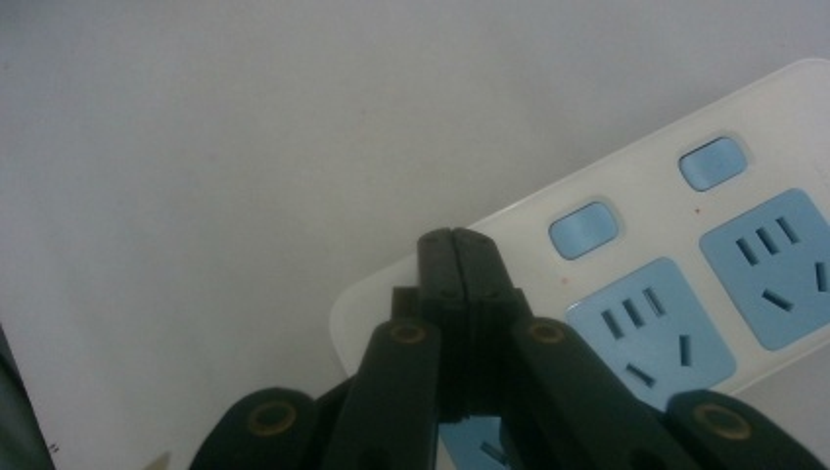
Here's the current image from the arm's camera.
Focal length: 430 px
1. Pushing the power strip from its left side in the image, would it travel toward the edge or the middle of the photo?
the edge
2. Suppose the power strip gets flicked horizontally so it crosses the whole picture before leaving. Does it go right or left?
left
